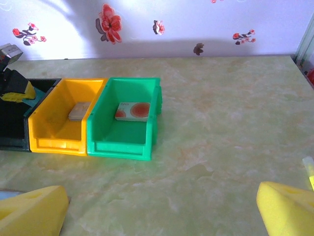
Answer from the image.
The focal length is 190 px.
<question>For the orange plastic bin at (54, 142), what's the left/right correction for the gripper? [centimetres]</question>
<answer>20.3 cm left.</answer>
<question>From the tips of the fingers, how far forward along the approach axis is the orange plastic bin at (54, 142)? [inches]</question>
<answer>It's 9.6 in.</answer>
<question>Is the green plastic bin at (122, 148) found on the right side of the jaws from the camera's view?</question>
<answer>No.</answer>
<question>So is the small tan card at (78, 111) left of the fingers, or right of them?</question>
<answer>Left, as far as I can tell.</answer>
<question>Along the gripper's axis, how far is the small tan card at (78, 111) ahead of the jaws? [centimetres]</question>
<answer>36.3 cm.</answer>
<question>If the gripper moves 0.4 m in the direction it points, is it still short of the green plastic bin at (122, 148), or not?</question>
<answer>No.</answer>
